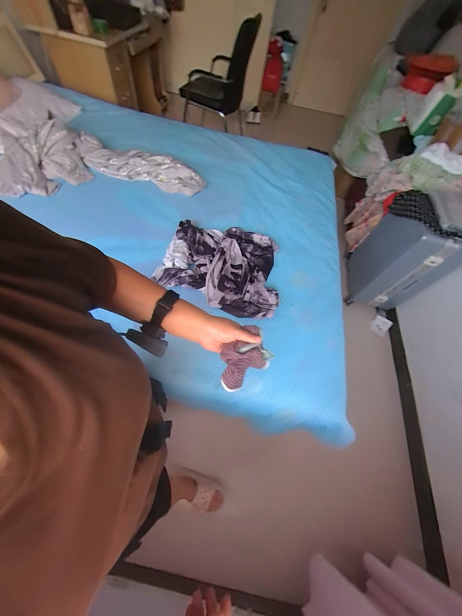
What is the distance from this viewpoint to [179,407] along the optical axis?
1.229 m

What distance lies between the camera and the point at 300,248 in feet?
3.636

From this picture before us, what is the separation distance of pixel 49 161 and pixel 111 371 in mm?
1440

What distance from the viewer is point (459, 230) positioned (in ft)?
3.348

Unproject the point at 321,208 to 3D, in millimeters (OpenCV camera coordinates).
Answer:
(547, -602, 1342)

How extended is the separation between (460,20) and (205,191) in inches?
79.95

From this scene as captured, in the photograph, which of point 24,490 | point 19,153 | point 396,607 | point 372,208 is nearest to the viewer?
point 24,490

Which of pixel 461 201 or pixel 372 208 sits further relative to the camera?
pixel 372 208

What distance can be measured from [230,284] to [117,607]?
112.8 cm

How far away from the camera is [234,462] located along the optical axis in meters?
1.168

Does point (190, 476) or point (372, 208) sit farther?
point (372, 208)

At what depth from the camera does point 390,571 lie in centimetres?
82.6

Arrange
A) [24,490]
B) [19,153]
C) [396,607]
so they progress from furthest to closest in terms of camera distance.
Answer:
[19,153], [396,607], [24,490]

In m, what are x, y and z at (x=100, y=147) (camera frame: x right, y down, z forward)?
(-0.729, -0.894, 1.240)

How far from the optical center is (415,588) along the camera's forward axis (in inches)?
29.27

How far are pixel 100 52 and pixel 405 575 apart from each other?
3591 mm

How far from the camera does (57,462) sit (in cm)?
16.6

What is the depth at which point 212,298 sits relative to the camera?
865 mm

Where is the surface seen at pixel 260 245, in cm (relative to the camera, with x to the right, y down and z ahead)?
(13.9, -29.9, 106.2)

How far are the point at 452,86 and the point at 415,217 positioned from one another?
0.818 meters

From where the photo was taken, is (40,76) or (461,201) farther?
(40,76)

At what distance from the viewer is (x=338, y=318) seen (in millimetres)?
927

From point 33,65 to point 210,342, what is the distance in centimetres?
250.4
